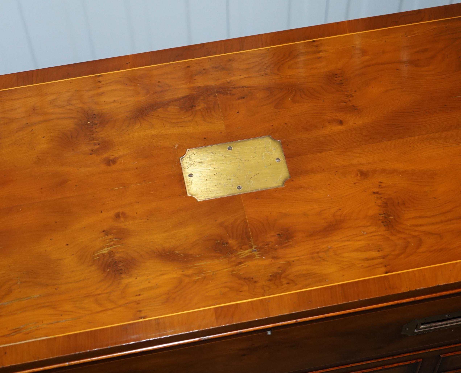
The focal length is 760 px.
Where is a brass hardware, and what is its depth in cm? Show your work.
Pixel: (234, 168)
Opposite edges: (183, 175), (285, 160)
Apparent size = sqrt((285 - 183)^2 + (175 - 160)^2) = 103 px
Real size ≈ 12.0 cm
Distance = focal length * real size / apparent size = 760 * 12.0 / 103 = 88.5 cm
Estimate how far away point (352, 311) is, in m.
0.796
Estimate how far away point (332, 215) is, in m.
0.839
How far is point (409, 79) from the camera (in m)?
0.939
